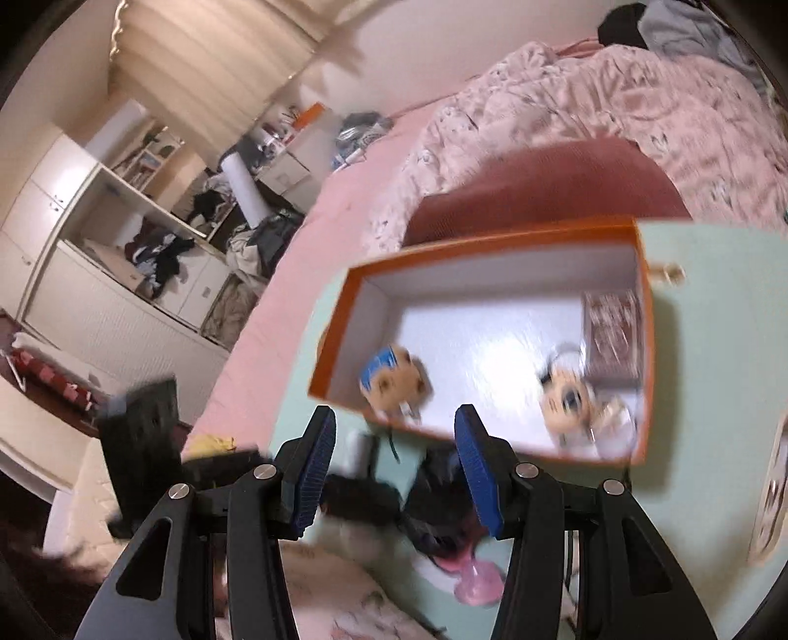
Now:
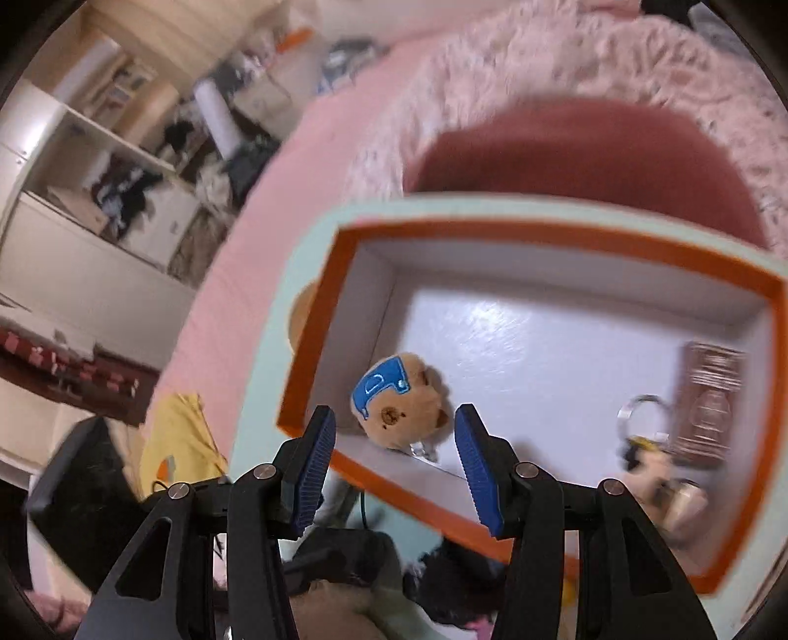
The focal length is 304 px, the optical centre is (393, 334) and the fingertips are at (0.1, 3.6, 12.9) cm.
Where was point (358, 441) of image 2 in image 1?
[364, 413]
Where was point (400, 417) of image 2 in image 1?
[391, 386]
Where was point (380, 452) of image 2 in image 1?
[380, 415]
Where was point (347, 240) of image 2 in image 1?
[355, 277]
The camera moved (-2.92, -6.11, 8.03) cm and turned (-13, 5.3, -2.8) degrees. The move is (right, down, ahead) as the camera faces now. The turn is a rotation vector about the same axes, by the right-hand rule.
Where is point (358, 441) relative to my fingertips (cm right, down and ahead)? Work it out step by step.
In image 1: (364, 413)
Lens distortion: small
Without the rotation = (364, 413) rotated by (13, -5.3, 2.8) degrees = (334, 341)
Disparity in y = 341 − 441 = -100 px
Pixels from centre = 341 − 334 = 7 px
Depth = (focal length × move down − pixels from centre × move ahead) ÷ disparity = (304 × (-6.11) − 7 × 8.03) ÷ (-100) = (-1857.44 − 56.21) ÷ (-100) = -1913.65 ÷ (-100) = 19.1 cm
Right of the camera ≈ -2.4 cm
Down from the camera ≈ 7.2 cm
Offset = (right, down, depth) − fingertips = (-2.4, 7.2, 19.1) − (0.1, 3.6, 12.9) = (-2.5, 3.6, 6.2) cm
Between the fingers? no
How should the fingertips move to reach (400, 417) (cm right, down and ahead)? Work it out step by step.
In image 1: (391, 386)
Lens distortion: small
Without the rotation = (391, 386) rotated by (13, -5.3, 2.8) degrees = (362, 316)
Disparity in y = 316 − 417 = -101 px
Pixels from centre = 316 − 334 = -18 px
Depth = (focal length × move down − pixels from centre × move ahead) ÷ disparity = (304 × (-6.11) − (-18) × 8.03) ÷ (-101) = (-1857.44 − (-144.54)) ÷ (-101) = -1712.9 ÷ (-101) = 17.0 cm
Right of the camera ≈ 0.4 cm
Down from the camera ≈ 4.8 cm
Offset = (right, down, depth) − fingertips = (0.4, 4.8, 17.0) − (0.1, 3.6, 12.9) = (0.3, 1.2, 4.1) cm
Between the fingers? no
